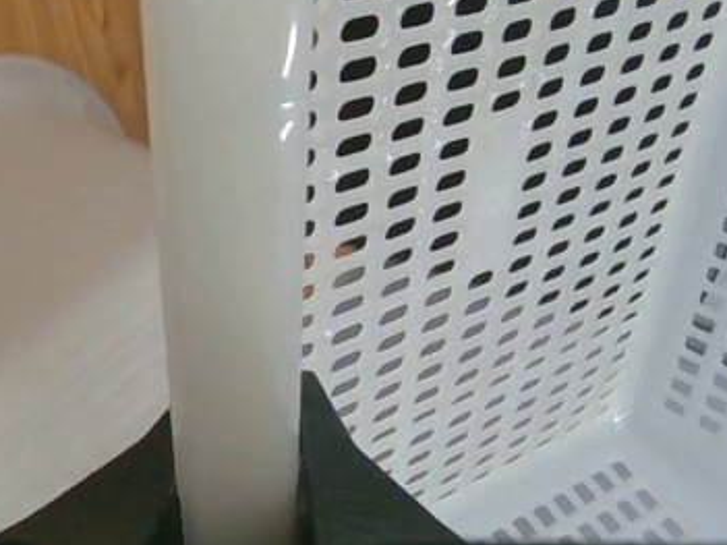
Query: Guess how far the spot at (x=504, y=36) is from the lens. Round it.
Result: 21cm
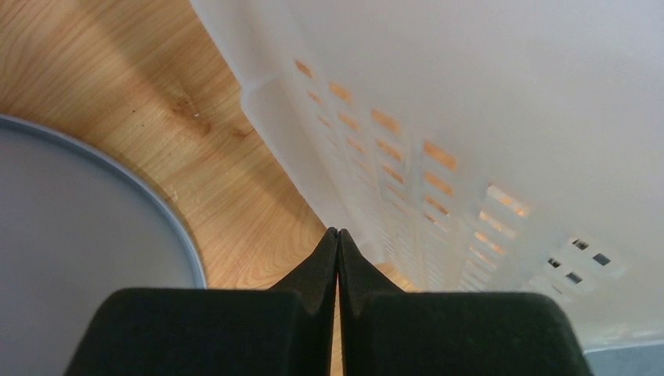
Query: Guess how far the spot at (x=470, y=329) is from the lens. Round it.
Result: 3cm
